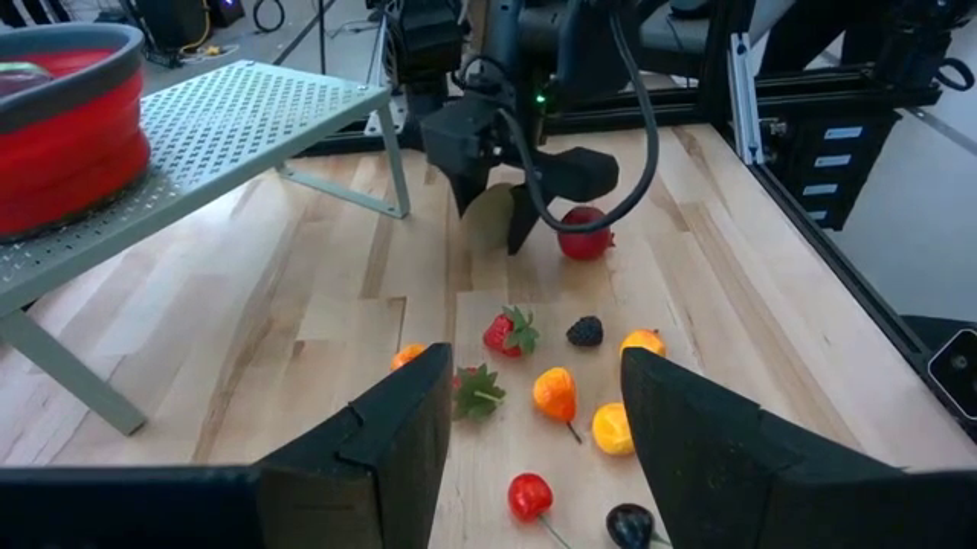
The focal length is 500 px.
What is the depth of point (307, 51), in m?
3.509
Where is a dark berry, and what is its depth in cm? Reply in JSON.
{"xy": [585, 334], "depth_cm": 36.4}
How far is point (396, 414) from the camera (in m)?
0.072
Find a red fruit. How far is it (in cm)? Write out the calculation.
Pixel: (530, 494)
Edge pixels: (509, 497), (551, 497)
Apparent span = 551 - 509 = 42 px
Actual span ≈ 2.4 cm
Distance from the camera = focal length * actual span / apparent span = 500 * 2.4 / 42 = 28.6 cm
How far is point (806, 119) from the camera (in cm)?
62.8
